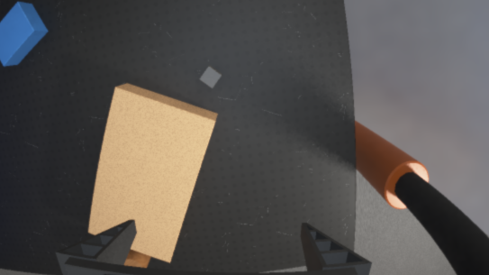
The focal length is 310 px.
### In the wrist camera image, what side-to-side and up-down translation aligns the tool tip with the block located at (17,33)? Answer in millimetres. No need to be exact.
339 mm left; 138 mm up

### Which direction, left or right, aligns the end effector with the cube located at (211,77)?
Left

### Teleop check — nudging the hand 420 mm forward, would it still be short of the block located at (17,33)?
No

### For this image, determine the depth of point (339,68). Answer in millimetres. No need to be exact.
445 mm

### what in-plane offset gets the end effector aligned with point (339,68) in the wrist cam view
Answer in millimetres. No need to be exact.
155 mm right; 71 mm up

### How far forward along the gripper's pointing direction does the cube located at (211,77) sit relative to the gripper's fingertips? Answer in millimetres. No need to be exact.
289 mm

